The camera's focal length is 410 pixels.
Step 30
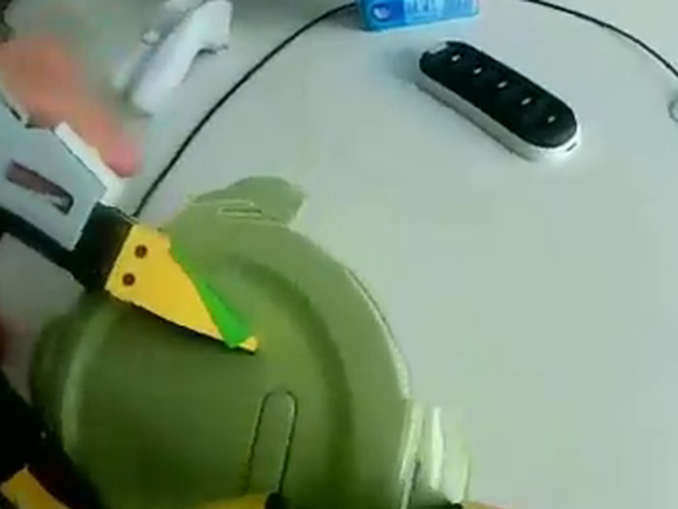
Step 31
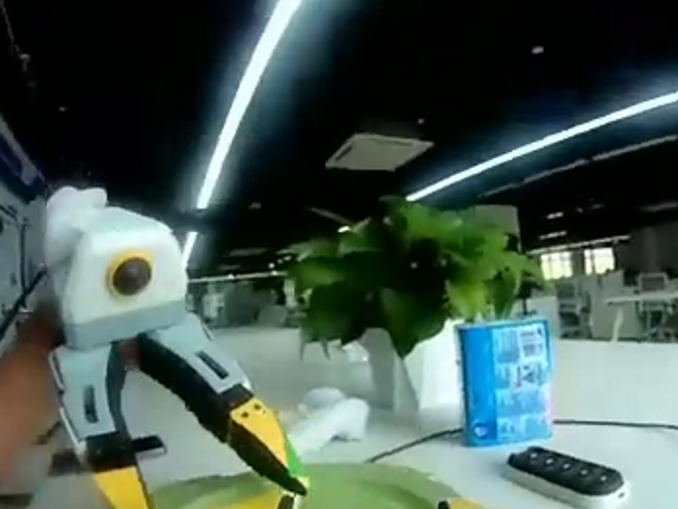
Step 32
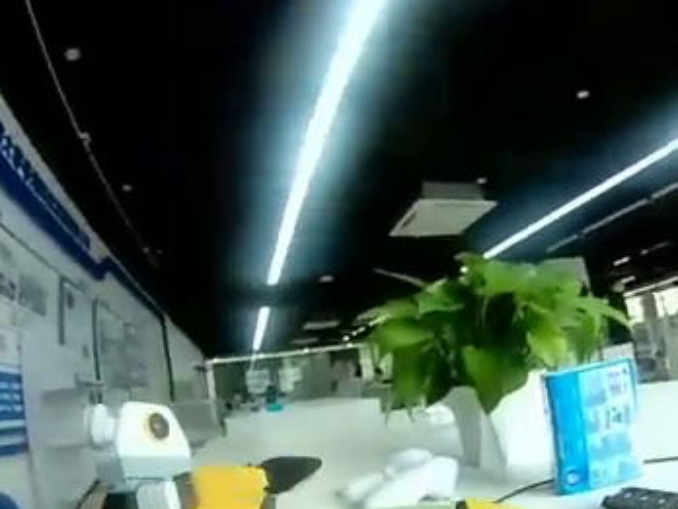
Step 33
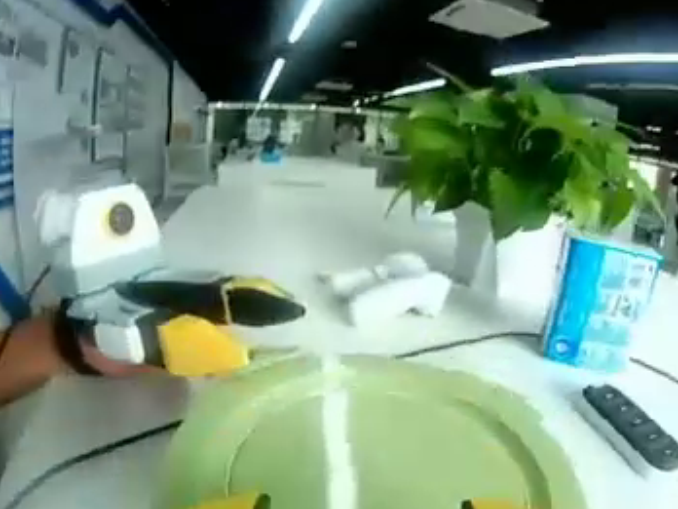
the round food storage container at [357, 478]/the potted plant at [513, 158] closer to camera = The round food storage container
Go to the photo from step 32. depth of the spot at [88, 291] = 3.179 meters
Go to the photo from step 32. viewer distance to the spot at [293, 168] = 3.377 meters
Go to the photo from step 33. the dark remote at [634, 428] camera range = 0.242 meters
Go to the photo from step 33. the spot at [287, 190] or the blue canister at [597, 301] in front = The blue canister at [597, 301]
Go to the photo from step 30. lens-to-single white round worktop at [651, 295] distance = 0.175 meters
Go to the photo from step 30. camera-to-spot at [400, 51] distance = 0.295 meters
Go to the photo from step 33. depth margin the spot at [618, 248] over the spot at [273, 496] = 0.193 meters
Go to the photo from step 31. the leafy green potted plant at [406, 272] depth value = 0.543 meters
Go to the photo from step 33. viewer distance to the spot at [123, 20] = 3.245 meters
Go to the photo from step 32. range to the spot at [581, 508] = 0.283 meters
